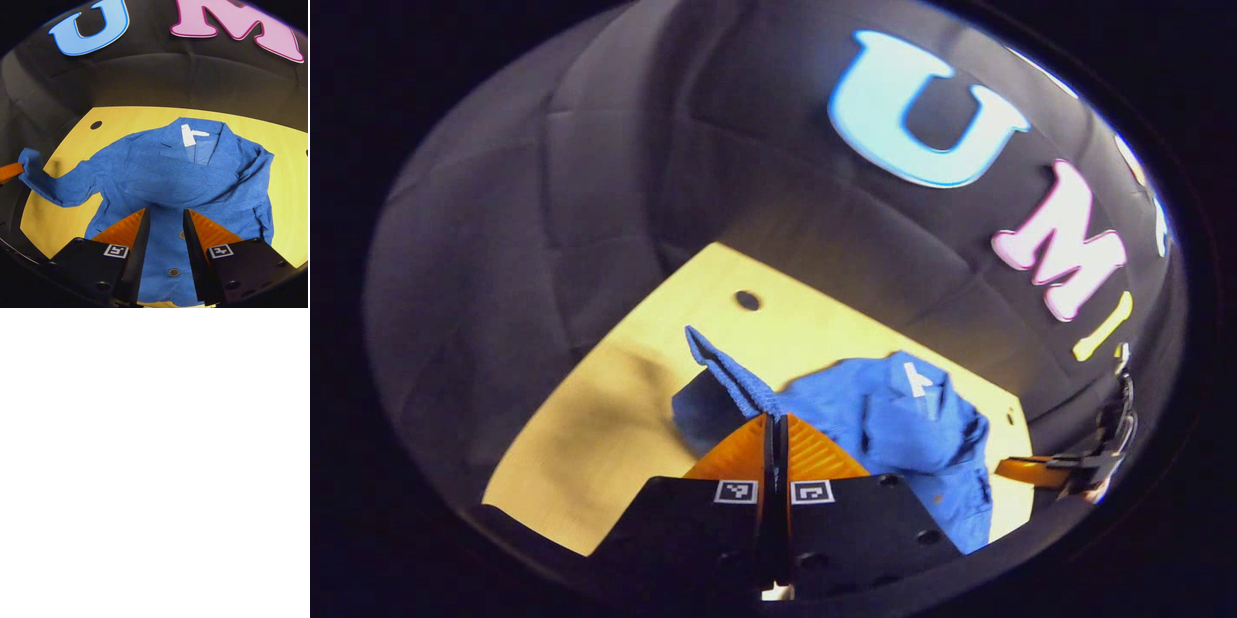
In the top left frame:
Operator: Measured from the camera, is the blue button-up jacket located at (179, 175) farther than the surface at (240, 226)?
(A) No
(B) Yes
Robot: B
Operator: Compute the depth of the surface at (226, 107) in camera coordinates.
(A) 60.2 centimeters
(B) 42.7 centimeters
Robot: B
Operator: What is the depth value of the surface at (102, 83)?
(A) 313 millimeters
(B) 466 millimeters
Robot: B
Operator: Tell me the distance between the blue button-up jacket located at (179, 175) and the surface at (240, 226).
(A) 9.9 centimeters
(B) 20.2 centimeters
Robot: B
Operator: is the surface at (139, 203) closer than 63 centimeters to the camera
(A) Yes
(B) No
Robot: A
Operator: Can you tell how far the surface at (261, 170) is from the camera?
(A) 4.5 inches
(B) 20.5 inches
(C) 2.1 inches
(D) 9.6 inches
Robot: D
